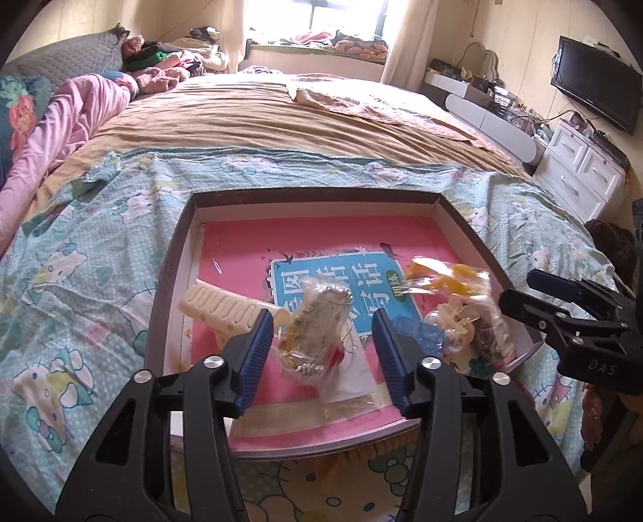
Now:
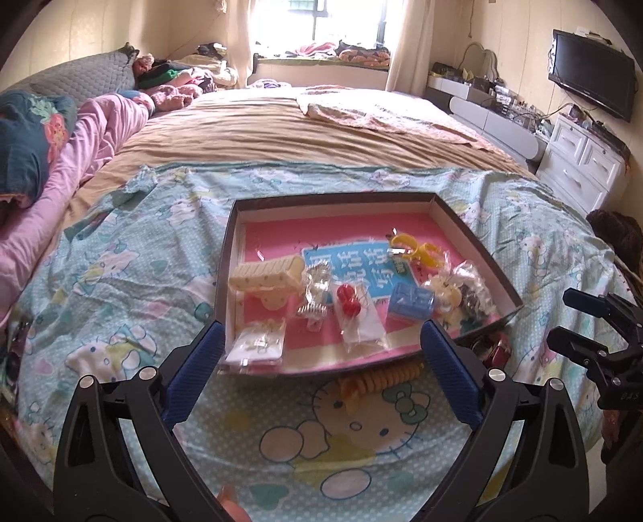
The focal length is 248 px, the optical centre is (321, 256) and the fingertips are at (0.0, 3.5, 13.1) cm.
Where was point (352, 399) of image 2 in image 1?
[330, 476]
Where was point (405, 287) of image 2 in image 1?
[407, 322]
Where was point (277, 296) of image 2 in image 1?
[233, 330]
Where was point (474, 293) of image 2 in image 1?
[489, 328]
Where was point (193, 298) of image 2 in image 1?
[133, 323]
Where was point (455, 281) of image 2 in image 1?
[469, 313]
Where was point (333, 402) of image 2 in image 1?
[305, 475]
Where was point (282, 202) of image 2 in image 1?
[252, 198]
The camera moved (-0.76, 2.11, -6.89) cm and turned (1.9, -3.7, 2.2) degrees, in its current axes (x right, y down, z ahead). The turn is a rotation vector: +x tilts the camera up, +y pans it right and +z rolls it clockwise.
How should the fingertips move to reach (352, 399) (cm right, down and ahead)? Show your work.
Same point in image 1: (330, 476)
Lens distortion: too large to triangulate
Estimated depth ~ 16.3 cm
Right of the camera ~ 2.4 cm
Down from the camera ~ 10.8 cm
Offset = (right, down, depth) - fingertips = (2.4, 10.8, 16.3) - (0.0, 3.5, 13.1) = (2.4, 7.3, 3.2) cm
Between the fingers? no
